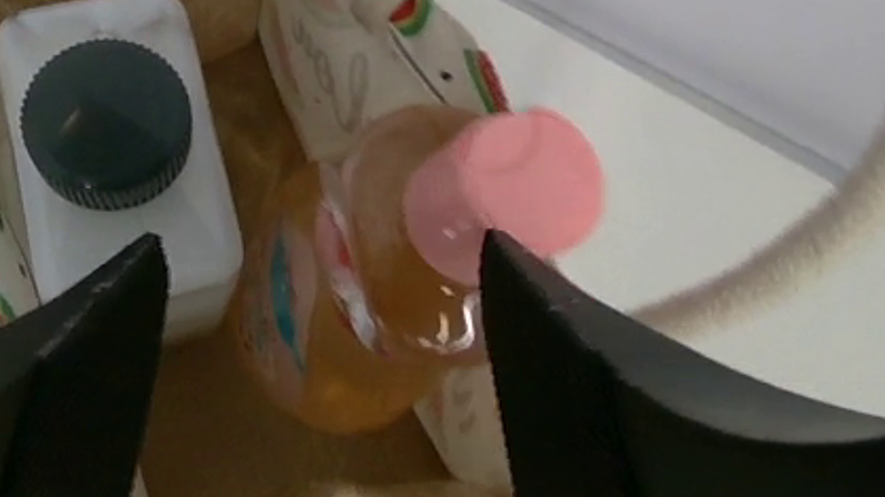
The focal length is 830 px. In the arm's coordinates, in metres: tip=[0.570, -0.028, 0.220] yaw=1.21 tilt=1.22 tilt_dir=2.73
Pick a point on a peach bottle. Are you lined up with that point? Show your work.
Peach bottle: at (373, 263)
Where the gripper would land if it went straight down: (289, 296)
Gap right in the image ≈ 0.015 m
Gap up in the image ≈ 0.002 m
Image right, in the arm's axes = (cos(yaw), sin(yaw)) = (cos(1.21), sin(1.21)) = (0.353, 0.936)
Image up, in the arm's axes = (-sin(yaw), cos(yaw)) = (-0.936, 0.353)
Move = gap right × image right + gap up × image up = 0.015 × (0.353, 0.936) + 0.002 × (-0.936, 0.353) = (0.003, 0.015) m
Target = tip + move = (0.570, -0.028) + (0.003, 0.015) = (0.573, -0.013) m
Length of the move = √(0.003² + 0.015²) = 0.015 m
Lined up (within 0.02 m)? 0.015 < 0.02, so yes
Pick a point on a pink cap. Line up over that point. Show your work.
Pink cap: at (519, 176)
Where the gripper would land if it went straight down: (289, 296)
Gap right in the image ≈ 0.033 m
Gap up in the image ≈ 0.010 m
Image right, in the arm's axes = (cos(yaw), sin(yaw)) = (cos(1.21), sin(1.21)) = (0.353, 0.936)
Image up, in the arm's axes = (-sin(yaw), cos(yaw)) = (-0.936, 0.353)
Move = gap right × image right + gap up × image up = 0.033 × (0.353, 0.936) + 0.010 × (-0.936, 0.353) = (0.002, 0.034) m
Target = tip + move = (0.570, -0.028) + (0.002, 0.034) = (0.572, 0.006) m
Length of the move = √(0.002² + 0.034²) = 0.034 m
Lined up before the move (within 0.02 m)? 0.034 ≥ 0.02, so no
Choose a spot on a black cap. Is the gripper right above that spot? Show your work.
Black cap: at (104, 104)
Where the gripper would land if it went straight down: (289, 296)
Gap right in the image ≈ -0.043 m
Gap up in the image ≈ 0.034 m
Image right, in the arm's axes = (cos(yaw), sin(yaw)) = (cos(1.21), sin(1.21)) = (0.353, 0.936)
Image up, in the arm's axes = (-sin(yaw), cos(yaw)) = (-0.936, 0.353)
Move = gap right × image right + gap up × image up = -0.043 × (0.353, 0.936) + 0.034 × (-0.936, 0.353) = (-0.047, -0.028) m
Target = tip + move = (0.570, -0.028) + (-0.047, -0.028) = (0.523, -0.056) m
Length of the move = √((-0.047)² + (-0.028)²) = 0.055 m
Lined up (within 0.02 m)? 0.055 ≥ 0.02, so no
